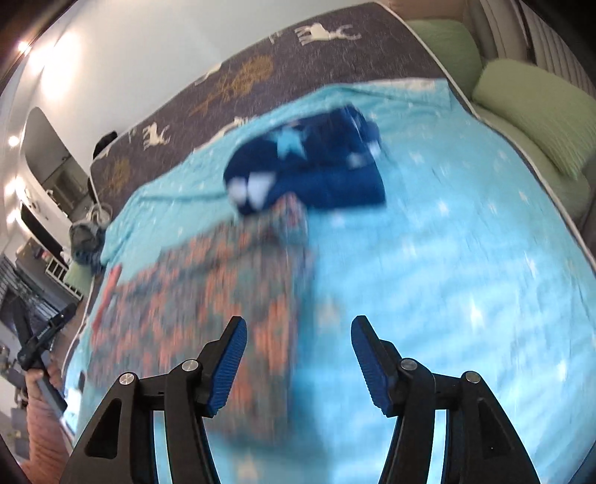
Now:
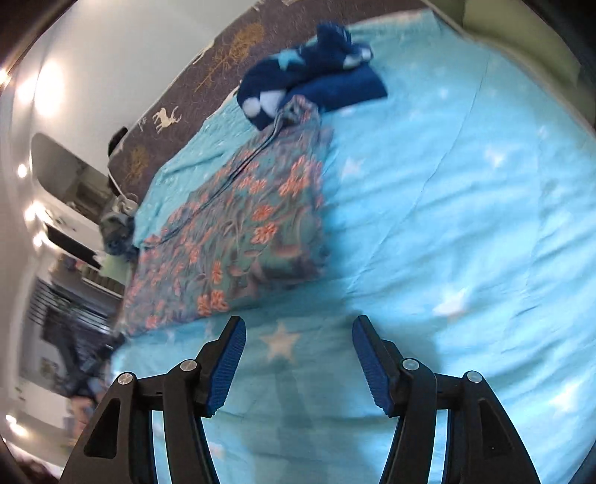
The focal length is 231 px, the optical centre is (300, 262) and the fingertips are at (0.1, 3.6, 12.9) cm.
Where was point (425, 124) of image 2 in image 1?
[418, 256]
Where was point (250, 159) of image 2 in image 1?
[227, 261]
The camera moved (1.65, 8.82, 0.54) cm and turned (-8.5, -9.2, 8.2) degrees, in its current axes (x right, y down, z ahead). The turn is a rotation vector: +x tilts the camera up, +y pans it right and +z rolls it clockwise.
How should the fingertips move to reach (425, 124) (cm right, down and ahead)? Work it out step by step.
In image 1: (418, 256)
Lens distortion: too large to triangulate
Depth ≈ 17.3 cm
Right of the camera ≈ 12.4 cm
Down from the camera ≈ -13.7 cm
Offset = (right, down, depth) - fingertips = (12.4, -13.7, 17.3) - (0.1, 3.6, 12.9) = (12.3, -17.3, 4.4) cm
Between the fingers? no
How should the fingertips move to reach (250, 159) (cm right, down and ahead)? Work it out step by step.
In image 1: (227, 261)
Lens distortion: too large to triangulate
Depth ≈ 24.7 cm
Right of the camera ≈ -5.8 cm
Down from the camera ≈ -12.0 cm
Offset = (right, down, depth) - fingertips = (-5.8, -12.0, 24.7) - (0.1, 3.6, 12.9) = (-5.9, -15.6, 11.8) cm
Between the fingers? no
